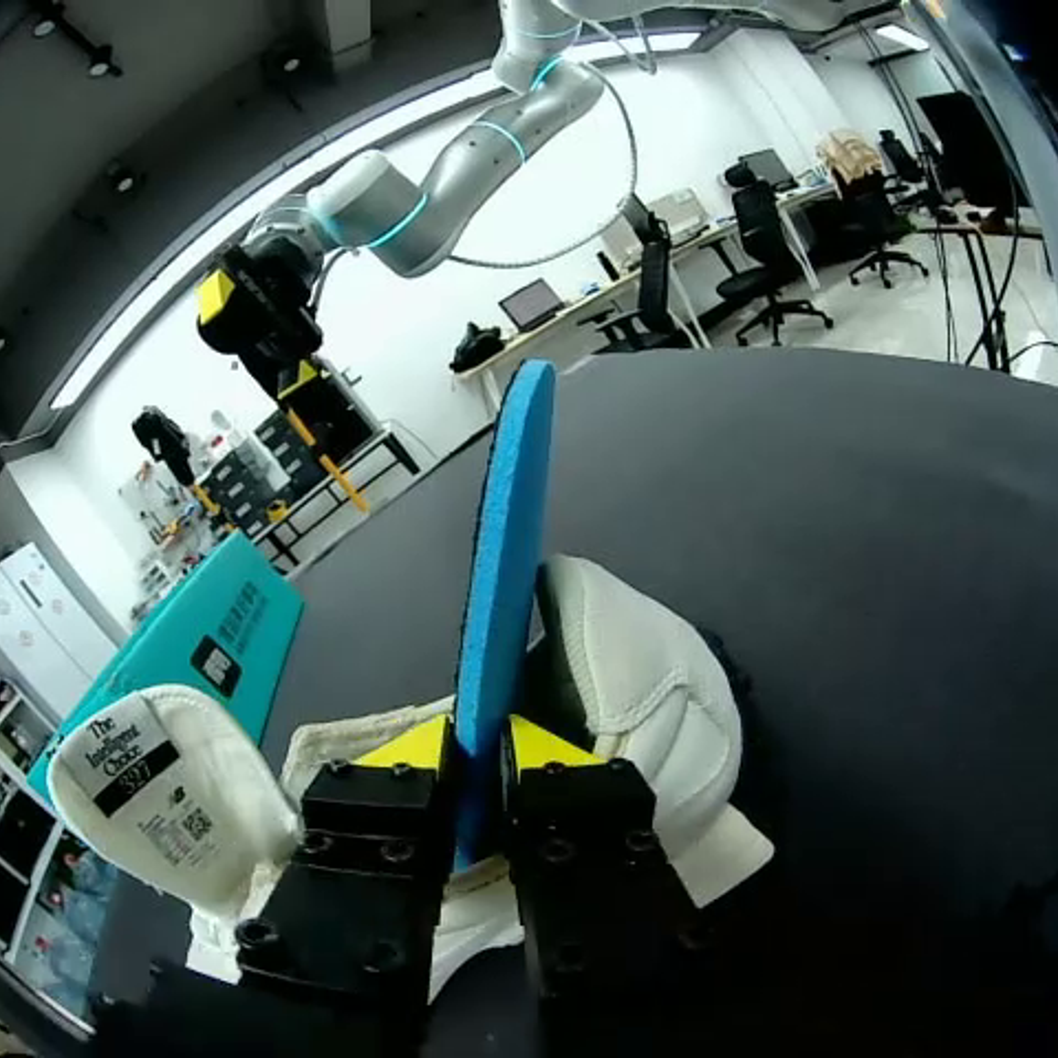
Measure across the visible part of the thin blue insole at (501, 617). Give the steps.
True span ≈ 1.5 cm
Edges: (466, 612), (530, 621)
Apparent span = √((530 - 466)² + (621 - 612)²) = 65 px
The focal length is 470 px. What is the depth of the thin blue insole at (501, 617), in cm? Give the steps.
Distance = focal length · true span / apparent span = 470 · 1.5 / 65 = 10.8 cm
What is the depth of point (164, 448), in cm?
213.9
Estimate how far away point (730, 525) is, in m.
0.265
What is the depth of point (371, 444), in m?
2.526
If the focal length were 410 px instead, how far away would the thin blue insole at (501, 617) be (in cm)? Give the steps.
Distance = focal length · true span / apparent span = 410 · 1.5 / 65 = 9.5 cm
